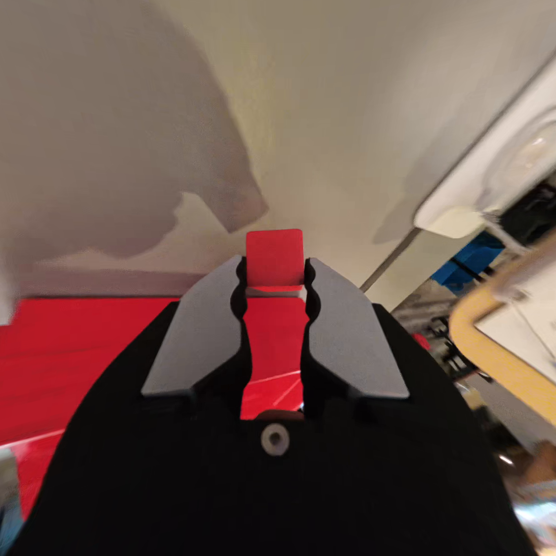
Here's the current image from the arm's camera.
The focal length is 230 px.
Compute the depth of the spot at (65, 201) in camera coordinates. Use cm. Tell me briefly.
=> The distance between the lens and the spot at (65, 201) is 14 centimeters.
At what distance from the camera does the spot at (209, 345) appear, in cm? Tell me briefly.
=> The distance from the camera to the spot at (209, 345) is 7 centimeters.
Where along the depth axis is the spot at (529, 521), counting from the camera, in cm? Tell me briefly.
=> In this image, the depth of the spot at (529, 521) is roughly 354 centimeters.
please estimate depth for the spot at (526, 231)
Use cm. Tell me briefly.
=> Relative to the camera, the spot at (526, 231) sits at a depth of 107 centimeters.
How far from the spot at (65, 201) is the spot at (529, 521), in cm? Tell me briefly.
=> The spot at (65, 201) lies at a distance from the spot at (529, 521) of about 641 centimeters.
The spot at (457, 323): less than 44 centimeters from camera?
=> yes
